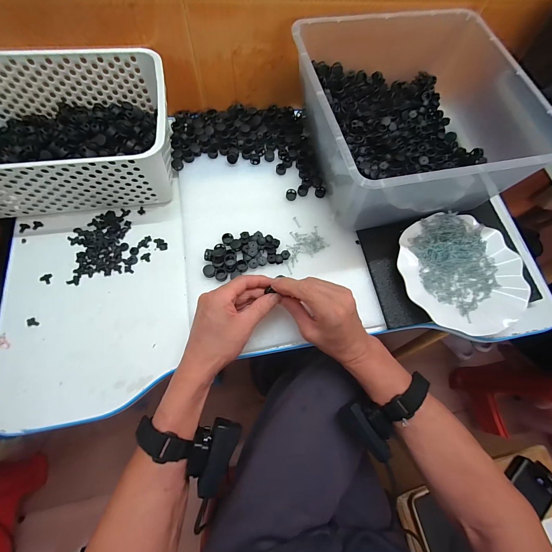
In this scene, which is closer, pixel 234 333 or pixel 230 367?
pixel 234 333

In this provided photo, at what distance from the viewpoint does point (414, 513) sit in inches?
18.66

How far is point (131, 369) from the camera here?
370 millimetres

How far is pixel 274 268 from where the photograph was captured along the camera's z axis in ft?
1.367

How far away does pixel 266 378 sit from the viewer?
0.555 meters

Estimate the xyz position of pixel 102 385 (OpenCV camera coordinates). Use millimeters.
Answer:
(-213, 136, 362)

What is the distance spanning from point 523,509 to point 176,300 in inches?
18.16

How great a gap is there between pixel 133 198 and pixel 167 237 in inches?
2.97

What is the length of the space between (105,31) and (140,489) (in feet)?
2.476

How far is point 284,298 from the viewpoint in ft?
1.167

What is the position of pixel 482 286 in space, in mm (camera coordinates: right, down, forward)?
(302, 16, 400)

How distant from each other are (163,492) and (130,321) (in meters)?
0.206

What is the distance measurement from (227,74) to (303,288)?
16.11 inches

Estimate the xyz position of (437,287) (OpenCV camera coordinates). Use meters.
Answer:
(0.236, 0.017, 0.401)

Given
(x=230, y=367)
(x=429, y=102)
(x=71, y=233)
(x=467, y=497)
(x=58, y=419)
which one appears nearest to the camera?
(x=467, y=497)

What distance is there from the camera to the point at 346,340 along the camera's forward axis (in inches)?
12.98

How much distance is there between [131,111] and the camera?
47.1 cm

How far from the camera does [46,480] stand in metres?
0.865

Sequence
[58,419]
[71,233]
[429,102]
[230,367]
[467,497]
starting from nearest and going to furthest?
1. [467,497]
2. [58,419]
3. [71,233]
4. [429,102]
5. [230,367]

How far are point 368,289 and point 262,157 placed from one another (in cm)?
28.4

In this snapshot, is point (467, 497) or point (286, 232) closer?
point (467, 497)

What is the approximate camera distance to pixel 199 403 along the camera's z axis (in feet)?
1.039

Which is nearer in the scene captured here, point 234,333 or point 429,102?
point 234,333
